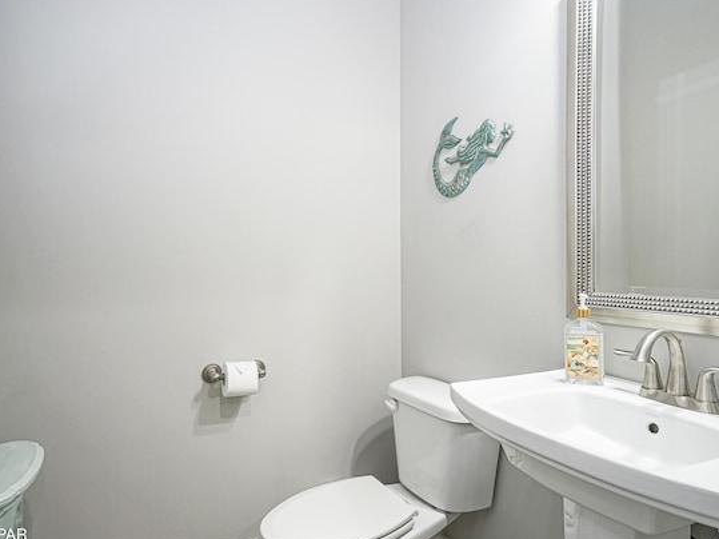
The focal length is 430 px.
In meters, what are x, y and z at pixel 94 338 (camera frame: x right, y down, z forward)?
(-0.88, 0.23, 1.41)

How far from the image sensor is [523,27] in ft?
4.41

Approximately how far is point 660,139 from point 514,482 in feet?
3.50

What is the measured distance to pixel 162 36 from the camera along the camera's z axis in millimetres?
1506

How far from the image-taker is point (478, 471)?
137 cm

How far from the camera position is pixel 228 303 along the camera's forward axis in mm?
1603

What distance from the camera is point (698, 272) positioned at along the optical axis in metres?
0.95

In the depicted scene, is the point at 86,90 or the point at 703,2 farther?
the point at 86,90

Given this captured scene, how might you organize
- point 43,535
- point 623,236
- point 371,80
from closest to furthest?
1. point 623,236
2. point 43,535
3. point 371,80

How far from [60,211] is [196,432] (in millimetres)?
880

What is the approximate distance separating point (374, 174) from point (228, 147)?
625mm

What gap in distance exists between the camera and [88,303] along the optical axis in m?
1.40

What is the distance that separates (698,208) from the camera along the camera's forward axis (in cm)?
96

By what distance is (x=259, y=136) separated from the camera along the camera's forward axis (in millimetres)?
1661

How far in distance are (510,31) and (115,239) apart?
4.80ft

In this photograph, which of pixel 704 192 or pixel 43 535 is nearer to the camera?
pixel 704 192

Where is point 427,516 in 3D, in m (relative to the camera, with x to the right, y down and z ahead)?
(0.21, 0.78, 1.34)

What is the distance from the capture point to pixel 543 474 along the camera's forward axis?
80 centimetres

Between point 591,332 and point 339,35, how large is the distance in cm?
152

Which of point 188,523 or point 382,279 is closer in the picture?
point 188,523

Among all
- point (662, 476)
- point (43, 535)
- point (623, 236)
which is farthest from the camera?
point (43, 535)

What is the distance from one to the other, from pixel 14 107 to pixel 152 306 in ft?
2.40

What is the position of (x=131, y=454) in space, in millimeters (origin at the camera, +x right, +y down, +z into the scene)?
(-781, 633, 1453)
